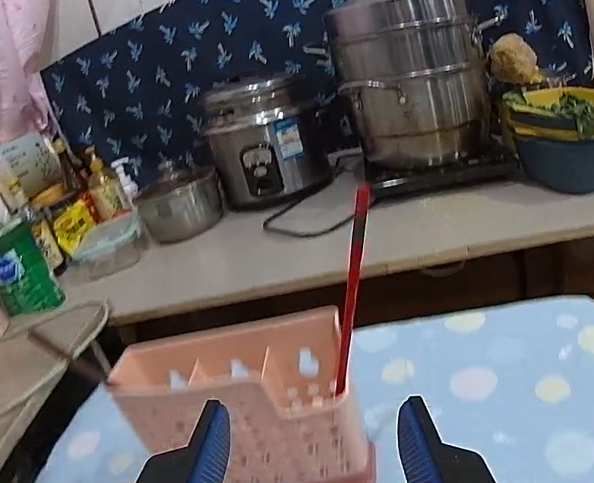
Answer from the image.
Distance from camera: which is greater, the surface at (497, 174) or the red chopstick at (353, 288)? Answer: surface at (497, 174)
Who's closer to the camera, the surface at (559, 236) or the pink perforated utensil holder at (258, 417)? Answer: pink perforated utensil holder at (258, 417)
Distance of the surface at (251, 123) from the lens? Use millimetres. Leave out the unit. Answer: 897
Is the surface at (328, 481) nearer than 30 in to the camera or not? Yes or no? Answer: yes
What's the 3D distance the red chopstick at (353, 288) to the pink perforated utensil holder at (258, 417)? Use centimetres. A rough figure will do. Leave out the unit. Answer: 11
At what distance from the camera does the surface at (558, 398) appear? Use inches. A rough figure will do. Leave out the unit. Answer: 14
